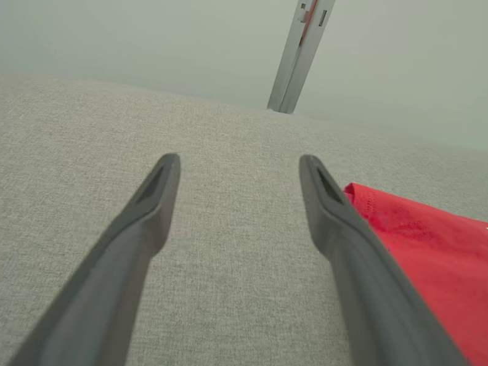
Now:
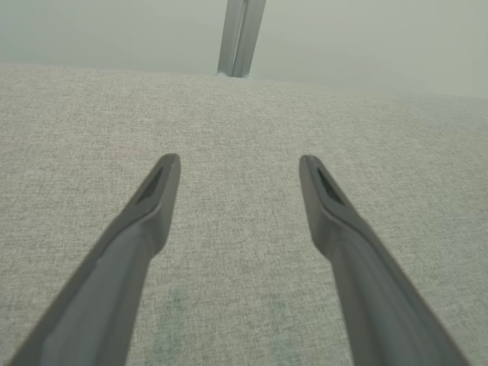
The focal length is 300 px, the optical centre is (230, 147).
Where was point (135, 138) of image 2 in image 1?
[218, 146]
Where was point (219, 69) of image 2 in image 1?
[268, 106]
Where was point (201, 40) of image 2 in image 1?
[256, 82]
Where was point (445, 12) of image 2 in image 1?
[477, 76]
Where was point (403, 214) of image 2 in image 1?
hidden
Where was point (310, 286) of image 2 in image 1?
hidden
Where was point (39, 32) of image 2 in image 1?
[131, 63]
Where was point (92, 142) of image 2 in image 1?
[191, 144]
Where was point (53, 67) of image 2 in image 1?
[157, 92]
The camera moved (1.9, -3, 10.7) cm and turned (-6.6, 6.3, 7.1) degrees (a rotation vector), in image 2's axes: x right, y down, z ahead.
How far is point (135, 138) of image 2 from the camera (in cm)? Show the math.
Match in image 1: (218, 146)
Lens distortion: small
Without the rotation = (218, 146) rotated by (6.6, -6.3, -7.1) degrees = (182, 115)
Parallax in x = 182 - 135 = 47 px
Pixels from centre = 182 - 230 = -48 px
Depth = (focal length · move right - pixels from centre · move ahead) / parallax = (300 · 1.9 - (-48) · 10.7) / 47 = (570 - (-513.6)) / 47 = 1083.6 / 47 = 23.1 cm
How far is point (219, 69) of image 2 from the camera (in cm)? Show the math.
Match in image 1: (268, 106)
Lens distortion: small
Without the rotation = (268, 106) rotated by (6.6, -6.3, -7.1) degrees = (228, 68)
Parallax in x = 228 - 219 = 9 px, too small to triangulate
Estimated depth ≈ 67.2 cm
